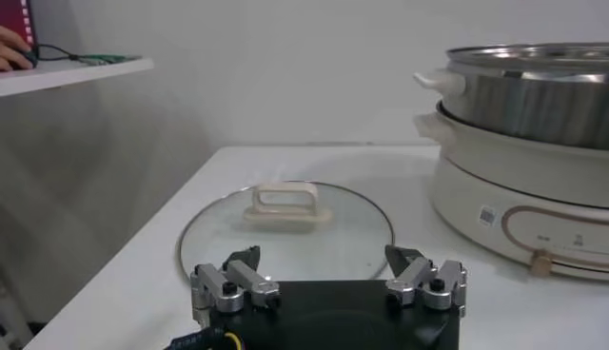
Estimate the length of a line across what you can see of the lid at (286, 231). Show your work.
Physical size: about 28.4 cm
Edges: (185, 231), (392, 231)
Apparent size = 392 - 185 = 207 px
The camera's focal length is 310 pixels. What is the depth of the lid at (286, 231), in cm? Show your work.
Depth = focal length * physical size / apparent size = 310 * 28.4 / 207 = 42.5 cm
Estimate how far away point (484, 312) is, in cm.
29.9
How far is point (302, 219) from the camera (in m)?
0.40
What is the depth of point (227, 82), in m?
0.70
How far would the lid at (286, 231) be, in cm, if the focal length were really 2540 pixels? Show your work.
Depth = focal length * physical size / apparent size = 2540 * 28.4 / 207 = 348.5 cm
